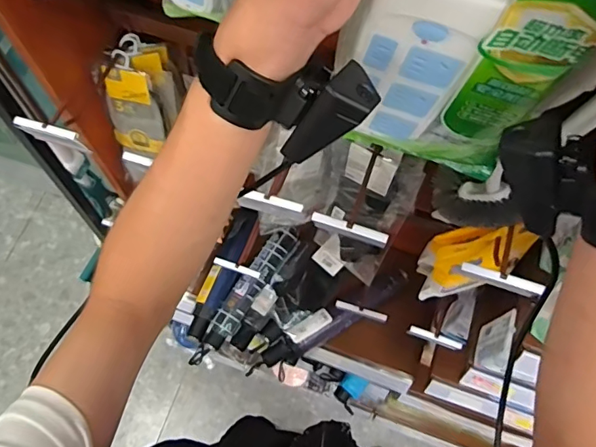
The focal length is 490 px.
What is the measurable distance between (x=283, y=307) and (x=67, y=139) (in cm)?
58.5

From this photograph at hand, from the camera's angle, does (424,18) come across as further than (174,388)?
No

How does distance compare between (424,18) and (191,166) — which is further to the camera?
(191,166)

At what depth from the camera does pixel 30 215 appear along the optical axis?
1.802m

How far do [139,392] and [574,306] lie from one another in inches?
60.07

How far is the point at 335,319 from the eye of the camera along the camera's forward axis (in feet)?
3.416

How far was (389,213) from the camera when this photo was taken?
0.736 meters

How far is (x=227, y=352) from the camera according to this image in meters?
1.384

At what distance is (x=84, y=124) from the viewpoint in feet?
2.303

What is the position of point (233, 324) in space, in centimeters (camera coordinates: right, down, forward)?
(-13.8, 21.5, 103.5)

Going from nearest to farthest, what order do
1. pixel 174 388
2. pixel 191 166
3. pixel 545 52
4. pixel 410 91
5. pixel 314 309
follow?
pixel 545 52
pixel 191 166
pixel 410 91
pixel 314 309
pixel 174 388

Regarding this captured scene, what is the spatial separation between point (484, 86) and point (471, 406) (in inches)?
31.25

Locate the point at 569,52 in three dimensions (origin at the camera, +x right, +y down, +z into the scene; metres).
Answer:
(0.141, -0.089, 0.268)

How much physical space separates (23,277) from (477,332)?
1.582 meters

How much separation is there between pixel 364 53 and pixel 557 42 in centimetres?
10.9

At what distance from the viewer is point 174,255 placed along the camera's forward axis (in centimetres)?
36.6

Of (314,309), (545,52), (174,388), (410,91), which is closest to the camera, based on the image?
(545,52)

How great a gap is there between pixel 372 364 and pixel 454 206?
0.595m

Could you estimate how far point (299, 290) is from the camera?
1063mm

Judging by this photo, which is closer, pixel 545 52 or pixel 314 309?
pixel 545 52

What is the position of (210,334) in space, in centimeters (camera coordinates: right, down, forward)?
(-18.6, 23.6, 102.4)

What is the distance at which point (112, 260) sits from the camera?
14.51 inches

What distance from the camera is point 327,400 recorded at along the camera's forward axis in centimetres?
156.3
